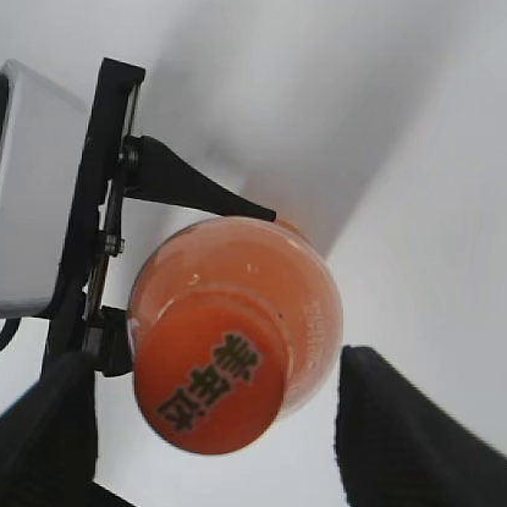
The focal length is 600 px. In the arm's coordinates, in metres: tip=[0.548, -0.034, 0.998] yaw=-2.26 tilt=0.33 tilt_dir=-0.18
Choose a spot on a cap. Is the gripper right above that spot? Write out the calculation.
Cap: at (219, 378)
Where the gripper would land: (218, 396)
Gap right in the picture ≈ 0.001 m
Gap up in the picture ≈ 0.008 m
Picture right, in the arm's axes = (cos(yaw), sin(yaw)) = (cos(-2.26), sin(-2.26)) = (-0.636, -0.772)
Picture up, in the arm's axes = (-sin(yaw), cos(yaw)) = (0.772, -0.636)
Move = gap right · picture right + gap up · picture up = 0.001 · (-0.636, -0.772) + 0.008 · (0.772, -0.636) = (0.006, -0.006) m
Goal = tip + move = (0.548, -0.034) + (0.006, -0.006) = (0.554, -0.040) m
Length of the move = √(0.006² + (-0.006)²) = 0.008 m
Lined up (within 0.02 m)? 0.008 < 0.02, so yes
